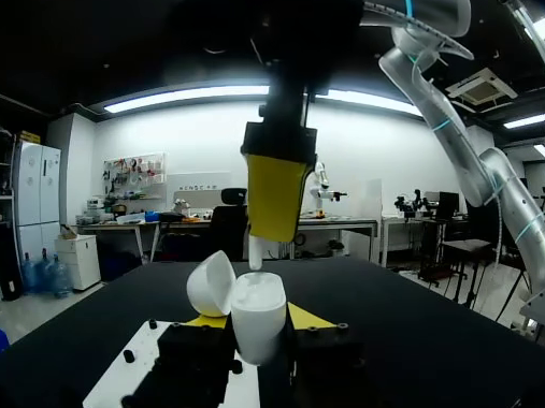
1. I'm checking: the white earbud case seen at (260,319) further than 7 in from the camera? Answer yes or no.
No
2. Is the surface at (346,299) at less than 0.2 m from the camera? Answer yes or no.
No
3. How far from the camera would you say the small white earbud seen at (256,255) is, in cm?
About 11.2 cm
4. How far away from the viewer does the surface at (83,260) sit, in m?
About 1.847 m
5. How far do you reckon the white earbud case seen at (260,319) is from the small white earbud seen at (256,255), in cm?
About 3.3 cm
